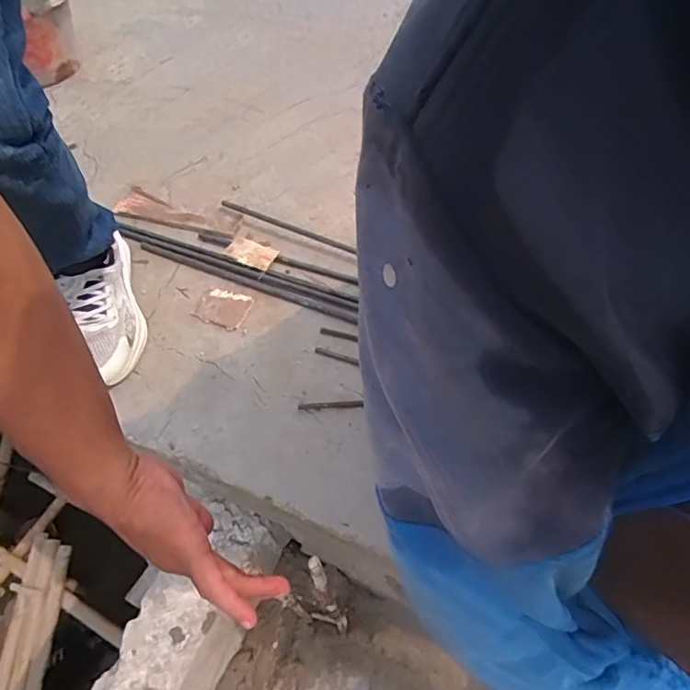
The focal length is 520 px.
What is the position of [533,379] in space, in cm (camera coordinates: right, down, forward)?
(6.4, 1.2, 17.9)

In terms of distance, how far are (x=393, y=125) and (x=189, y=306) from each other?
66.6cm

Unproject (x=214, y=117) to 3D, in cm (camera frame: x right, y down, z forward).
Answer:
(-25.9, -45.4, 104.5)

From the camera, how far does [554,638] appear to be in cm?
25.7

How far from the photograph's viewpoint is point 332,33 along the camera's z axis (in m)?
1.22

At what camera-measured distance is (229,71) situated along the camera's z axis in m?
1.14

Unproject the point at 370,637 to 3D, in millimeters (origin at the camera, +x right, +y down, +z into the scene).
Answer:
(39, 455, 818)

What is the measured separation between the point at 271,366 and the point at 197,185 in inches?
15.62

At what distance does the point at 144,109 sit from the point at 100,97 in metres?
0.11

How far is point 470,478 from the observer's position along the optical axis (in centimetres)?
20.6

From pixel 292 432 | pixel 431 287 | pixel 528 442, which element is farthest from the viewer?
pixel 292 432

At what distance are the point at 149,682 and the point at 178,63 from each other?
3.765 ft

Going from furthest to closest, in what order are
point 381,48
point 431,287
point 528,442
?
point 381,48 → point 528,442 → point 431,287

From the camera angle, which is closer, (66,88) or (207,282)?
(207,282)

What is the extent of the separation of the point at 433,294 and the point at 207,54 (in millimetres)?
1226

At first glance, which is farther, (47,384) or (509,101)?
(47,384)

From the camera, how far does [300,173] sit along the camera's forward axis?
36.54 inches

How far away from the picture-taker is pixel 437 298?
0.16 m

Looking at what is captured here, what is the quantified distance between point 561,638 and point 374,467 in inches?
15.11

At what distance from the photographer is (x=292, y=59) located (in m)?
1.15

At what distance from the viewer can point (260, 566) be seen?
83.5cm

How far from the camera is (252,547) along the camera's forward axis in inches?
27.72

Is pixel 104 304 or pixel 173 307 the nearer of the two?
pixel 104 304
